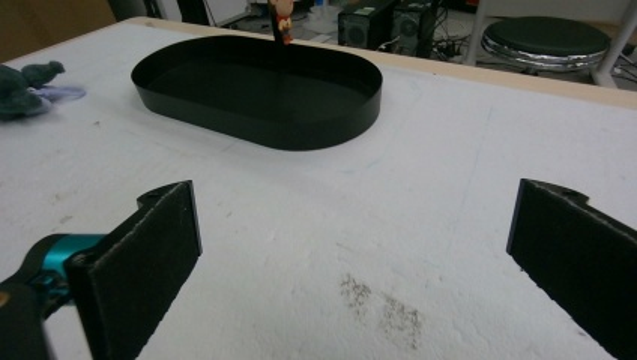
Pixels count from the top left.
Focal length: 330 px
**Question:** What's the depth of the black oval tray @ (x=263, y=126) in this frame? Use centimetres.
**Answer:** 28 cm

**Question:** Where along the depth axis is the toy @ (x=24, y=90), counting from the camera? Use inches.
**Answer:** 14 in

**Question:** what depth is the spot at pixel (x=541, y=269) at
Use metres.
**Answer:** 0.08 m

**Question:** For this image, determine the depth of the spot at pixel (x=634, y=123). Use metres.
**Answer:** 0.29 m

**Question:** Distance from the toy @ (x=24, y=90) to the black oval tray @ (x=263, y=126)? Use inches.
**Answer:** 11 in

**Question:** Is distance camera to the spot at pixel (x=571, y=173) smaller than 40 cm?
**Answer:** yes

